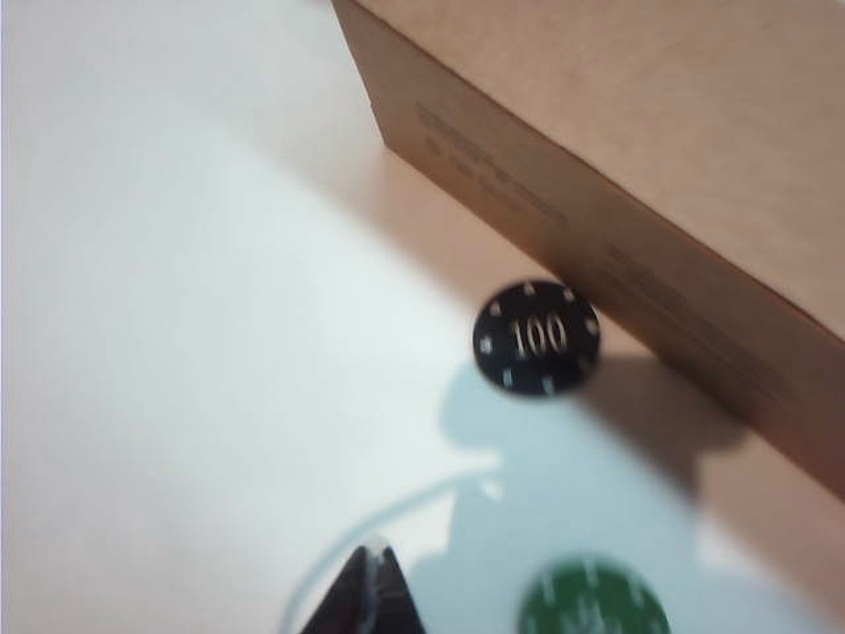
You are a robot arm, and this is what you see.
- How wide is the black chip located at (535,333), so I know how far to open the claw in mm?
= 38
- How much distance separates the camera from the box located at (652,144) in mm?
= 124
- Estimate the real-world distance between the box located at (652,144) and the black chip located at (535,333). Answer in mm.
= 75
